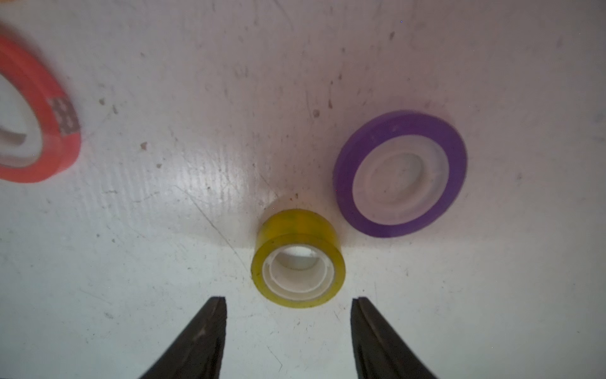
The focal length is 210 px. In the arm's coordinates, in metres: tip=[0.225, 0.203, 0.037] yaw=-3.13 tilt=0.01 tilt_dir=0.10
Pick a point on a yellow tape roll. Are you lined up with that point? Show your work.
Yellow tape roll: at (297, 267)
Going straight down, the gripper lands at: (297, 259)
Offset right in the image ≈ 0.000 m
Offset up in the image ≈ -0.006 m
Image right, in the arm's axes = (cos(yaw), sin(yaw)) = (cos(-3.13), sin(-3.13)) = (-1.000, -0.012)
Image up, in the arm's axes = (-sin(yaw), cos(yaw)) = (0.012, -1.000)
Move = offset right × image right + offset up × image up = 0.000 × (-1.000, -0.012) + (-0.006) × (0.012, -1.000) = (0.000, 0.006) m
Target = tip + move = (0.225, 0.203) + (0.000, 0.006) = (0.225, 0.209) m
Distance to move = √(0.000² + 0.006²) = 0.006 m
Lined up (within 0.02 m)? 0.006 < 0.02, so yes
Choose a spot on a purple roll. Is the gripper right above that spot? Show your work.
Purple roll: at (401, 166)
Going straight down, the gripper lands at: (297, 259)
Offset right in the image ≈ 0.047 m
Offset up in the image ≈ 0.052 m
Image right, in the arm's axes = (cos(yaw), sin(yaw)) = (cos(-3.13), sin(-3.13)) = (-1.000, -0.012)
Image up, in the arm's axes = (-sin(yaw), cos(yaw)) = (0.012, -1.000)
Move = offset right × image right + offset up × image up = 0.047 × (-1.000, -0.012) + 0.052 × (0.012, -1.000) = (-0.046, -0.053) m
Target = tip + move = (0.225, 0.203) + (-0.046, -0.053) = (0.179, 0.150) m
Distance to move = √((-0.046)² + (-0.053)²) = 0.070 m
Lined up (within 0.02 m)? 0.070 ≥ 0.02, so no
